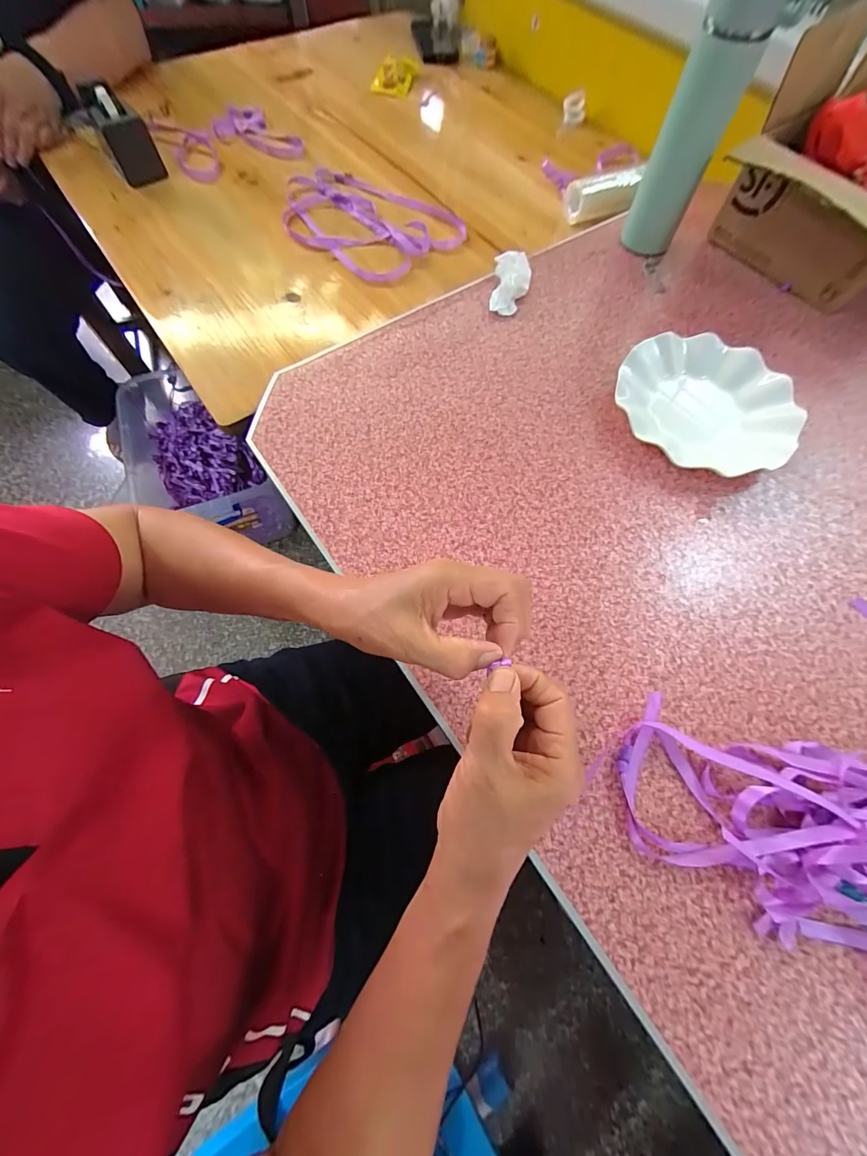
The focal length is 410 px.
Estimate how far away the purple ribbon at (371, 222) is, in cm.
62.9
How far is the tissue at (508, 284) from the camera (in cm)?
51.5
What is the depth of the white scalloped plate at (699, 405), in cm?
44.6
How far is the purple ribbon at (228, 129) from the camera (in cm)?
70.1
